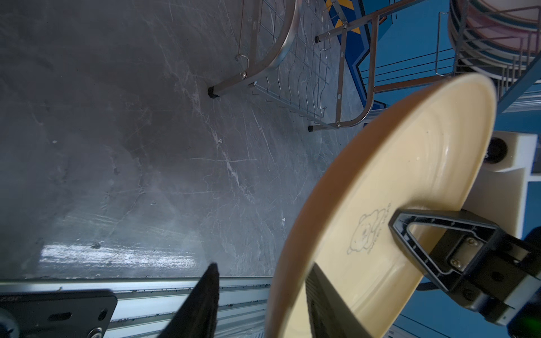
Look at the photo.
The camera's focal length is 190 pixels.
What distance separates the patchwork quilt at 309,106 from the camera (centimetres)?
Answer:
I don't see a patchwork quilt.
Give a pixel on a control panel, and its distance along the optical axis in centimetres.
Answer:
I don't see the control panel anywhere in the frame.
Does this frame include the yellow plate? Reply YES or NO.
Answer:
YES
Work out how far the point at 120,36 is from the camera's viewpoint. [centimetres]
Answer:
Somewhere near 20.6 cm.
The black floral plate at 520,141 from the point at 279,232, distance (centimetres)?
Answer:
I can't spot any black floral plate.
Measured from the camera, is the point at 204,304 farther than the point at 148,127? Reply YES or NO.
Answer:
NO
